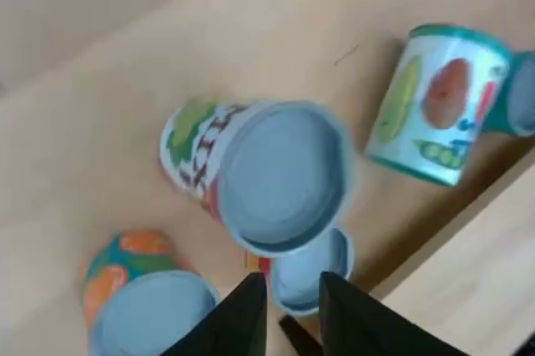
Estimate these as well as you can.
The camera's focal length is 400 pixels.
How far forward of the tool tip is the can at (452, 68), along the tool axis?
around 14.8 centimetres
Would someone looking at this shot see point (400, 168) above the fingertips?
yes
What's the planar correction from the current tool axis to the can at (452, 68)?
right: 10.4 centimetres and up: 5.8 centimetres
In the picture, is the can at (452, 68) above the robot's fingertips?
yes
